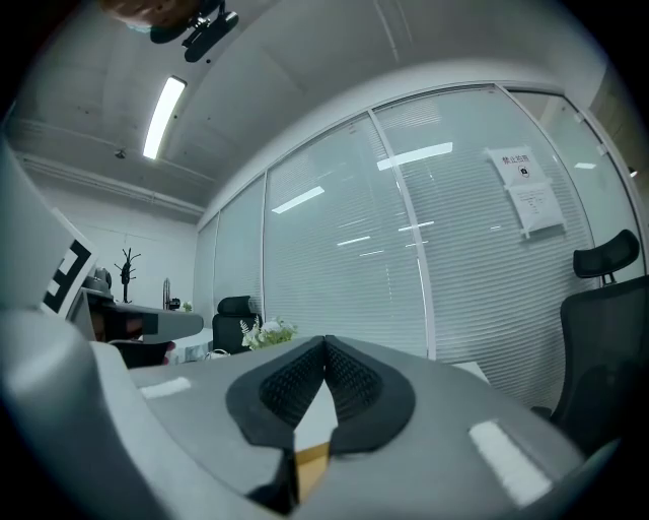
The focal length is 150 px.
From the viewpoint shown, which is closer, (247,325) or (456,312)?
(456,312)

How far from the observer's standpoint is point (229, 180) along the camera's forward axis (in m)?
1.99

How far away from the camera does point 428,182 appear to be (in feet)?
2.13

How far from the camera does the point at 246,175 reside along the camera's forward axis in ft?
5.45

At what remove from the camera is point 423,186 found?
0.66 meters

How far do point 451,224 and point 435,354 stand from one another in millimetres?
593

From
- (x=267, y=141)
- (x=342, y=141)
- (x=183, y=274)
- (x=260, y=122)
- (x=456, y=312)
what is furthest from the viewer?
(x=183, y=274)

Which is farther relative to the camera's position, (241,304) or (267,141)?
(267,141)

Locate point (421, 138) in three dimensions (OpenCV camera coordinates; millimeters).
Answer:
(583, -716, 674)

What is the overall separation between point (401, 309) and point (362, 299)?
0.20 meters

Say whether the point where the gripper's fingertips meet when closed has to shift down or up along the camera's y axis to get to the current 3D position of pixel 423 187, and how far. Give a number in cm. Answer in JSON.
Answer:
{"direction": "up", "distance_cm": 42.3}

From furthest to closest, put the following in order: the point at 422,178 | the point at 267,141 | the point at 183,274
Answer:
1. the point at 183,274
2. the point at 267,141
3. the point at 422,178

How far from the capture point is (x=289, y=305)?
100.4cm

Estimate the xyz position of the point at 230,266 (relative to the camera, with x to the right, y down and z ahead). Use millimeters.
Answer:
(-1003, 75, 1527)

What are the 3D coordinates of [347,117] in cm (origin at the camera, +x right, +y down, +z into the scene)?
(19.6, -113.2, 95.4)

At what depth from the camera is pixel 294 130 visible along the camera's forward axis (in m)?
1.30

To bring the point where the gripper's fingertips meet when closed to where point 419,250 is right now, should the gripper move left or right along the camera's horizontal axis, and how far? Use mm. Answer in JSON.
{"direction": "right", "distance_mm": 455}

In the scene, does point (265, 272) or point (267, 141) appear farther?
point (267, 141)

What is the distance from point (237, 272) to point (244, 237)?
0.36 m

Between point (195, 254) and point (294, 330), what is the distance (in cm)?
306.5

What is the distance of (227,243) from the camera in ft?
5.40

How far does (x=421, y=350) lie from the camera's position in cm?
56.9

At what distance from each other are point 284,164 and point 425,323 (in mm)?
1602

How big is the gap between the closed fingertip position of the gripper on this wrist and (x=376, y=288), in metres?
0.68

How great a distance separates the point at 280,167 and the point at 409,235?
1.29 m

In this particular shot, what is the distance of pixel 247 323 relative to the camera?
1.09 m

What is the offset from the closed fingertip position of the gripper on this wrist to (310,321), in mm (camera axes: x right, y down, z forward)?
(-66, 326, 794)
